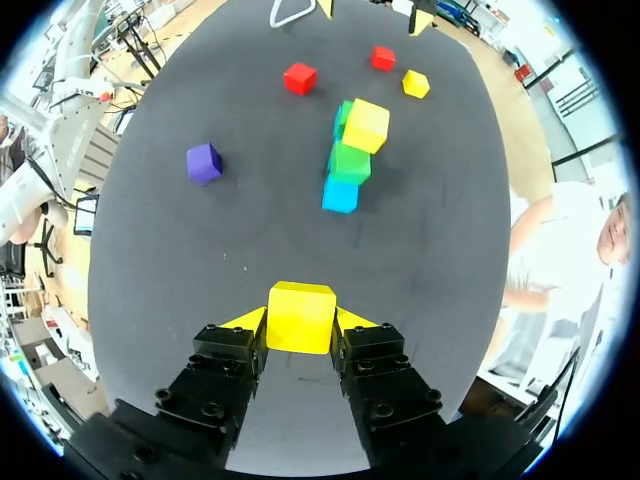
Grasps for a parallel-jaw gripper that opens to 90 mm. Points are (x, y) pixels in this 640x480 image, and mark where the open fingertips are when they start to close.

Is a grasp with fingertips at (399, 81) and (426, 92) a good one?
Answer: Yes

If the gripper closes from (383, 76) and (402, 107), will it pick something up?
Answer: No

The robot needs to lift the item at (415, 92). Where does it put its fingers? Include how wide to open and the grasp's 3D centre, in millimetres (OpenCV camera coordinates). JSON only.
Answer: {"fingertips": [[393, 80], [431, 93]], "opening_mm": 70, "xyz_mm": [166, -228, 240]}

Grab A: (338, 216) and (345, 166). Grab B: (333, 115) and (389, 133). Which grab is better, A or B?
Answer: B

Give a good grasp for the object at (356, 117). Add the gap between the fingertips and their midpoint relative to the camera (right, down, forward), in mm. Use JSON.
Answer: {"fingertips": [[328, 140], [381, 158]], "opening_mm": 49, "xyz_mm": [42, -72, 169]}

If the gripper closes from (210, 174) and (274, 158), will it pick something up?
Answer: No

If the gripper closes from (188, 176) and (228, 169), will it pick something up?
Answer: Yes

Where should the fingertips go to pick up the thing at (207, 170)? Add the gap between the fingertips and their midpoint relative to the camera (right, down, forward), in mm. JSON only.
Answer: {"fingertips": [[181, 171], [235, 160]], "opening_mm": 70, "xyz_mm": [-112, -75, 213]}

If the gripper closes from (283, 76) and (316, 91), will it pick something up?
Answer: Yes

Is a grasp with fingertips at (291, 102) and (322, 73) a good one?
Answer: Yes

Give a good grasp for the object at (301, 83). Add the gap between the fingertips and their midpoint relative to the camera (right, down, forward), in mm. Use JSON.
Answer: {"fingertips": [[286, 67], [316, 102]], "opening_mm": 83, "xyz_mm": [-8, -197, 228]}

